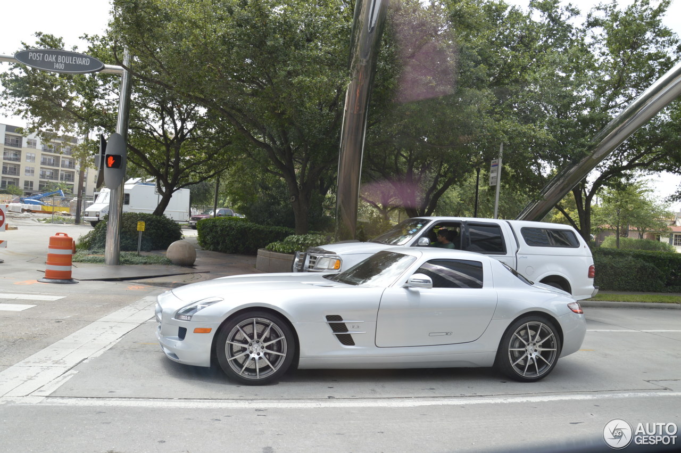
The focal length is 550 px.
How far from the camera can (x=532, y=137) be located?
53.4 feet

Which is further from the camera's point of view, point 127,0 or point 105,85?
point 105,85

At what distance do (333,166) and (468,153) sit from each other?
21.8 ft

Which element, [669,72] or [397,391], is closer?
[397,391]

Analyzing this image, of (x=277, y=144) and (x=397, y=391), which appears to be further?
(x=277, y=144)

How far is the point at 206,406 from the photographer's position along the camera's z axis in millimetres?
4469

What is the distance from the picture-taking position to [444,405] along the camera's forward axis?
4.91 meters

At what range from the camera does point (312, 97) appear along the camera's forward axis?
1397 centimetres

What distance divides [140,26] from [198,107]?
30.4 ft

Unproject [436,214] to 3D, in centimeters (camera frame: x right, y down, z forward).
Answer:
(556, -68, 3181)

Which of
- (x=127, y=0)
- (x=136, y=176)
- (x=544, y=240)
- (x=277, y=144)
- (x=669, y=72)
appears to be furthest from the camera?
(x=136, y=176)

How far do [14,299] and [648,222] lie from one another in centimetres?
4550

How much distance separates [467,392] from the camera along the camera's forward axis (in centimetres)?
541

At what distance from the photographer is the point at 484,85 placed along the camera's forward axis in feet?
56.4

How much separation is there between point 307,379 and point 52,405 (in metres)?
2.26

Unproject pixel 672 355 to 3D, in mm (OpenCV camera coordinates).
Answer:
(4791, 1867, 7930)

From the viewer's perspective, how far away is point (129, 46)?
1436 centimetres

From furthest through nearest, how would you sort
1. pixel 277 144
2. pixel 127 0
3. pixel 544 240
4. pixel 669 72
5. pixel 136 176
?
pixel 136 176, pixel 277 144, pixel 669 72, pixel 127 0, pixel 544 240

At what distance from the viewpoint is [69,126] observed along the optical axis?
74.9 ft

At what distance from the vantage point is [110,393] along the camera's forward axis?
465cm

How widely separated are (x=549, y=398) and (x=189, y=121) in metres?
21.3

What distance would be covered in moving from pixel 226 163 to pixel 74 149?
24.2 ft

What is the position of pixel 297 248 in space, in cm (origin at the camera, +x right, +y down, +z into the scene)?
(-121, 63, 1537)
